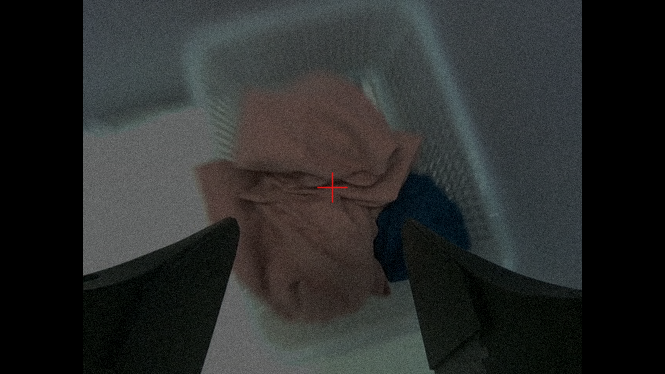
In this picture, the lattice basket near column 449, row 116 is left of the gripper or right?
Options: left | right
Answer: right
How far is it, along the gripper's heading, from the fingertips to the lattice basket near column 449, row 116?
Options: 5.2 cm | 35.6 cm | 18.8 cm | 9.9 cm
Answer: 18.8 cm
